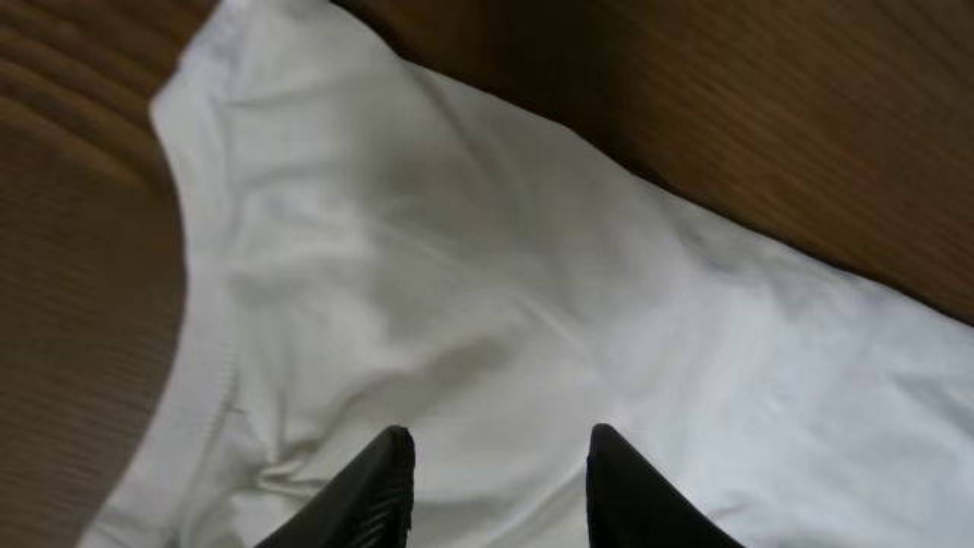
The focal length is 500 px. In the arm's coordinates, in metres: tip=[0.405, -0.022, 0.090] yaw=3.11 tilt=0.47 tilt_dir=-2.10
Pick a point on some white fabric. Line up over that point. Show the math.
White fabric: at (458, 286)
Spot straight below the gripper: (428, 349)
Gap right in the picture: about 0.011 m
Gap up in the picture: about 0.023 m
Picture right, in the arm's axes = (cos(yaw), sin(yaw)) = (cos(3.11), sin(3.11)) = (-1.000, 0.032)
Picture up, in the arm's axes = (-sin(yaw), cos(yaw)) = (-0.032, -1.000)
Move = gap right * picture right + gap up * picture up = 0.011 * (-1.000, 0.032) + 0.023 * (-0.032, -1.000) = (-0.012, -0.023) m
New position = tip + move = (0.405, -0.022) + (-0.012, -0.023) = (0.393, -0.045) m
Length of the move = sqrt((-0.012)^2 + (-0.023)^2) = 0.026 m
Lined up already (within 0.02 m)? 0.026 >= 0.02, so no
